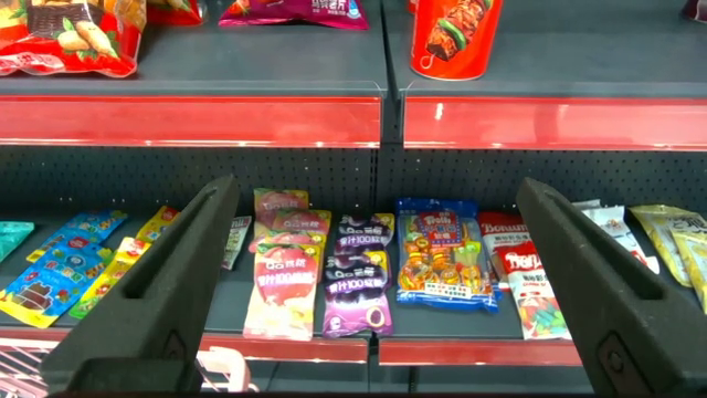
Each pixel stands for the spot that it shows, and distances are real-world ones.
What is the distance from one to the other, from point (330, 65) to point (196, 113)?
4.74 inches

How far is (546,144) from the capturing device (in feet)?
0.93

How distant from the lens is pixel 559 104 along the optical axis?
270 mm

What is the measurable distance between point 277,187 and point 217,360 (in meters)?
0.44

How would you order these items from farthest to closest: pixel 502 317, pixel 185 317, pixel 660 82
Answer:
pixel 502 317 > pixel 660 82 > pixel 185 317

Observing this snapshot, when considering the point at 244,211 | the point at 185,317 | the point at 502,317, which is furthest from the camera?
the point at 244,211

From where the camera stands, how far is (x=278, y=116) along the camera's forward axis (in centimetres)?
28.1

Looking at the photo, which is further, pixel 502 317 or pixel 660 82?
pixel 502 317

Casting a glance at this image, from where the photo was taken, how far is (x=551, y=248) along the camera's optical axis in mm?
102

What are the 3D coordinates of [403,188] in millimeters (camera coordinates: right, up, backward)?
(102, 37, -723)

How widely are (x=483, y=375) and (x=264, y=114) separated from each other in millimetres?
848

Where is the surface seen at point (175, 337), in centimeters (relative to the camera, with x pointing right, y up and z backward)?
(-3.9, -2.9, -7.9)

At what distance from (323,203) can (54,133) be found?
1.629ft

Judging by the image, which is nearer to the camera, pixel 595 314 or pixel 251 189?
pixel 595 314

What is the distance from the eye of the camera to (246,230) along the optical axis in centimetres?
71.0

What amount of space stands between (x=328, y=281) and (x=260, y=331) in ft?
0.45

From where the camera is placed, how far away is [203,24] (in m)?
0.42

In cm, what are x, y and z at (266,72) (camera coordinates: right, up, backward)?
(-7.3, 11.5, -30.3)

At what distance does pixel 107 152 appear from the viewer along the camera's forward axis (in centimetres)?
67.1

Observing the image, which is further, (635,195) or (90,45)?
(635,195)

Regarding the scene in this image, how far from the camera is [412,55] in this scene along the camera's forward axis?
12.20 inches

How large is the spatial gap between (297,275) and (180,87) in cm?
38.6

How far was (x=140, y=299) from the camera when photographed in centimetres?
7.8
